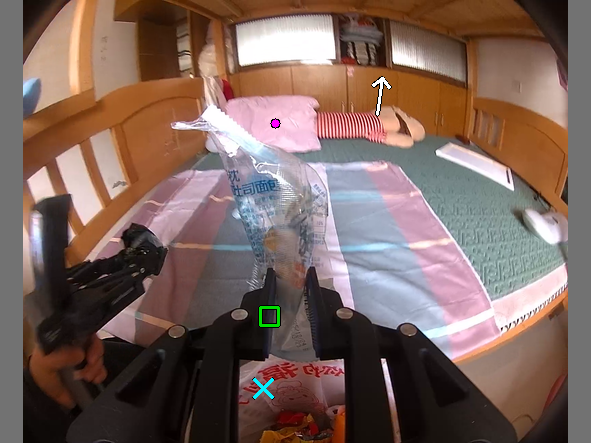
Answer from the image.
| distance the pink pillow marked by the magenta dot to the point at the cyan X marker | 1028 mm |
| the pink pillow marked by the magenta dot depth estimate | 958 mm |
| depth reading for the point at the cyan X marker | 211 mm |
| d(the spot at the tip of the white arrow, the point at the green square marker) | 1622 mm |
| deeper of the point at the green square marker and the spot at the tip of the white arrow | the spot at the tip of the white arrow |
